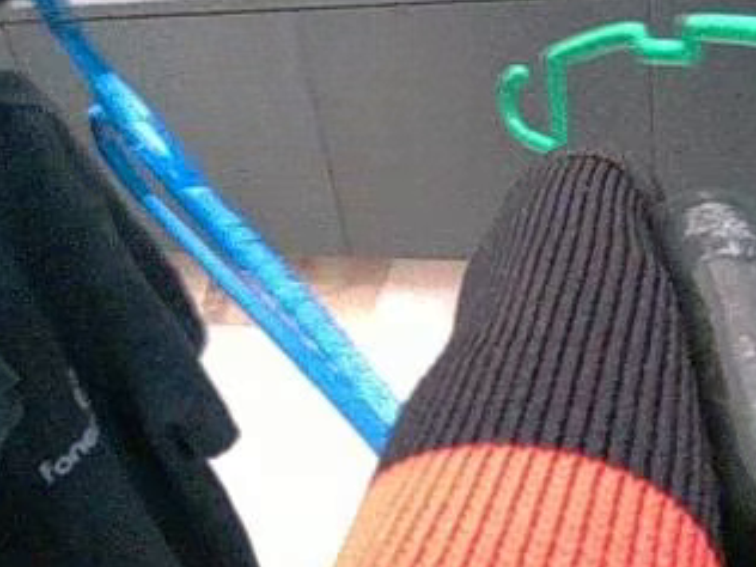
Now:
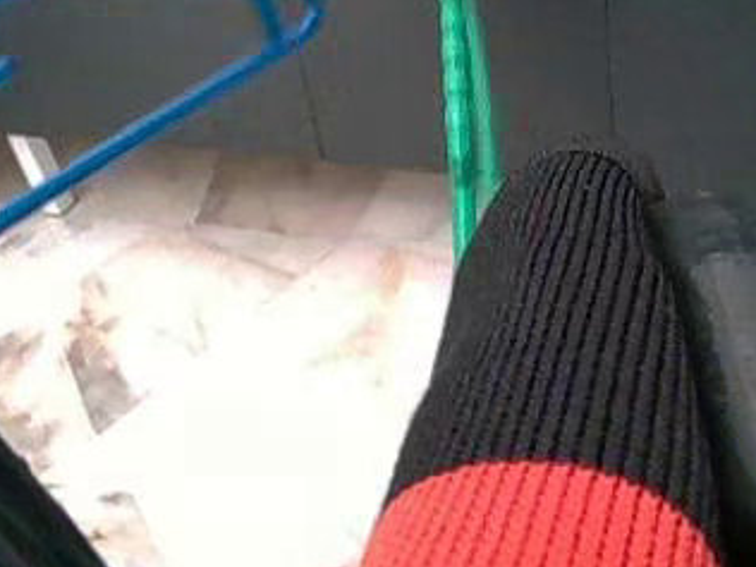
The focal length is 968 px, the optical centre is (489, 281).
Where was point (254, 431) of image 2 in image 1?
[298, 544]
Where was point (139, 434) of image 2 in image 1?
hidden
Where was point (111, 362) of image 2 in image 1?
hidden
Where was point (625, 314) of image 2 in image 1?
on the gripper
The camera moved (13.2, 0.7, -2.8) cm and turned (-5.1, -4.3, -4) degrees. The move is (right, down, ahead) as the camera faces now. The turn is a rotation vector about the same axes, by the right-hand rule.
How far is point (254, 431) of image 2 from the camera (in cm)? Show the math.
In image 1: (298, 544)
Lens distortion: small
Corrected for the turn = (298, 544) rotated by (5.1, 4.3, 4) degrees = (361, 440)
Disparity in x = 361 - 254 = 107 px
Pixels from centre = 361 - 489 = -128 px
Depth = (focal length * move right - pixels from centre * move ahead) / disparity = (968 * 13.2 - (-128) * (-2.8)) / 107 = (12777.6 - 358.4) / 107 = 12419.2 / 107 = 116.1 cm
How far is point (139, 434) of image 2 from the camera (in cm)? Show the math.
In image 1: hidden, so can't triangulate
Estimated depth: about 118.4 cm
